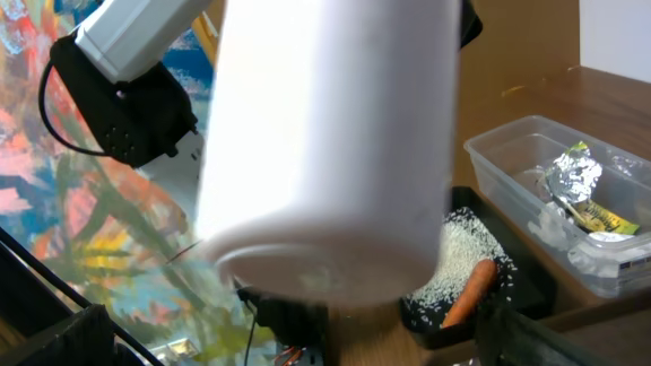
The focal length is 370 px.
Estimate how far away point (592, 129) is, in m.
0.68
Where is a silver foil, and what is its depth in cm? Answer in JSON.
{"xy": [574, 171], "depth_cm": 52.0}
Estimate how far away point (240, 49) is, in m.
0.09
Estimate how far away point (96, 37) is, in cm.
31.1
